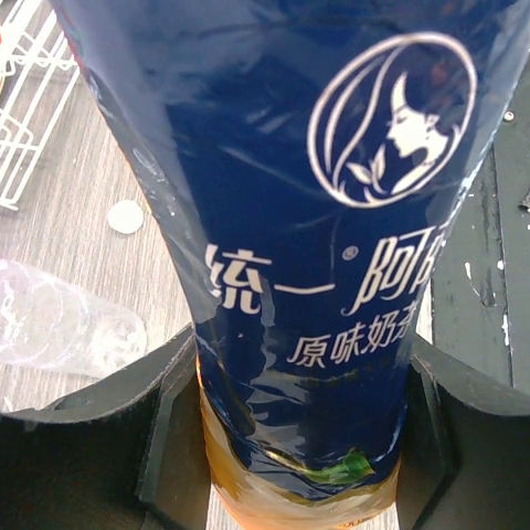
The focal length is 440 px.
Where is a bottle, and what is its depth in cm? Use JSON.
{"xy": [21, 317], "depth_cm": 25.8}
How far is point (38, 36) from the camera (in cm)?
52.1
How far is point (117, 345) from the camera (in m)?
0.368
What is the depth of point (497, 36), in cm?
4.4
